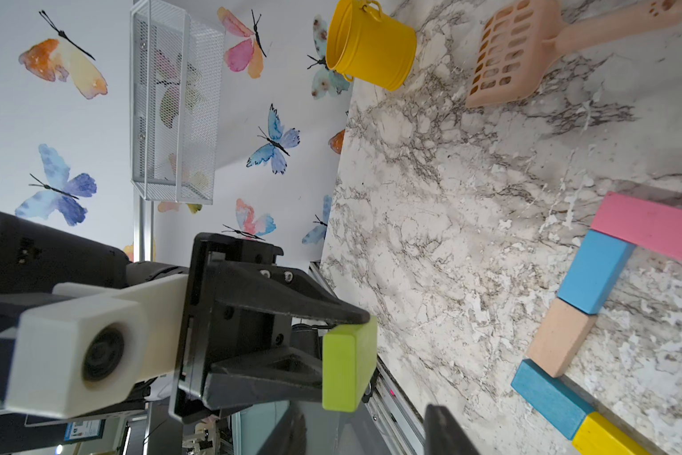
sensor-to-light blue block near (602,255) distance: 0.23 metres
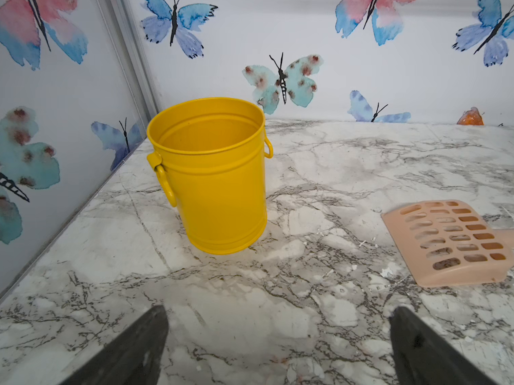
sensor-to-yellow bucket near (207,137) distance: 0.24 metres
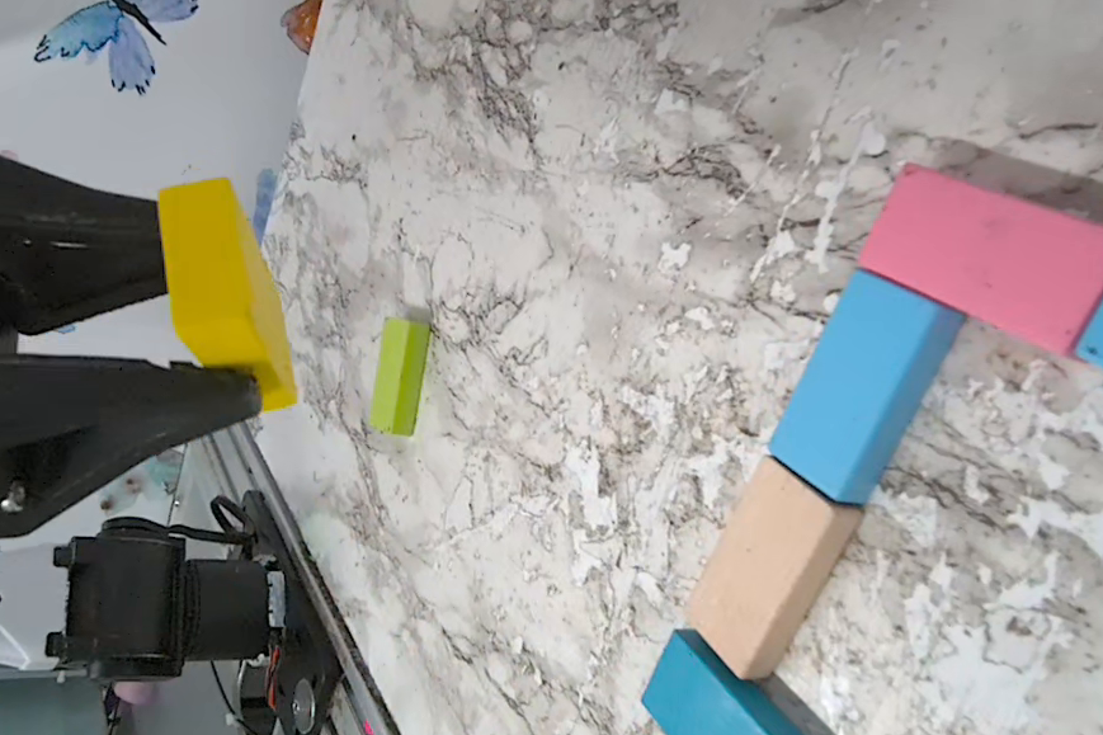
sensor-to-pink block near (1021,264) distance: 0.21 metres
